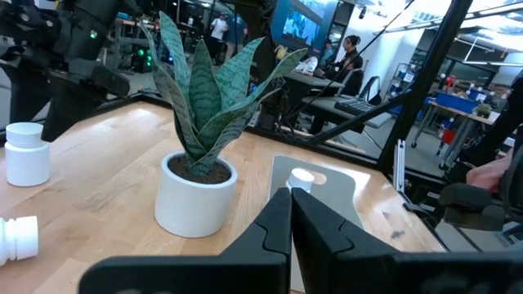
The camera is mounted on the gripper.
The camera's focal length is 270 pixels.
> Which vertical direction in the image should the gripper move in to avoid contact with the bottle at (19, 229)?
Up.
> In the image, is the bottle down or up with respect to the white cylinder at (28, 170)?
Down.
> Does the bottle show up to the left of the hand in the frame?
Yes.
> what side of the gripper is the white cylinder on, horizontally speaking, in this image?
Left.
> Is 40 cm forward too far, in the sense that the gripper's fingertips would go past the white cylinder?
Yes.
